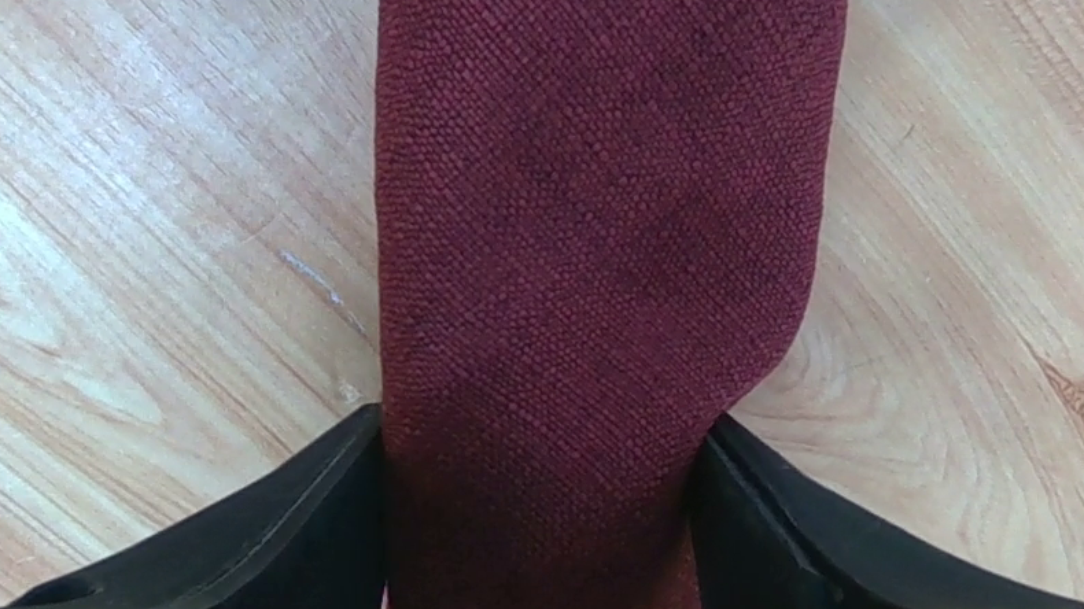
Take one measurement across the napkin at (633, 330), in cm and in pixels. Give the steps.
Physical span ≈ 6.0 cm
Opposite edges: (380, 321), (793, 336)
Span in the image = √((793 − 380)² + (336 − 321)²) = 413 px
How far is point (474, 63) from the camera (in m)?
0.11
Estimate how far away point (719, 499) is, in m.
0.12
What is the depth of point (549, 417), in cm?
12.0
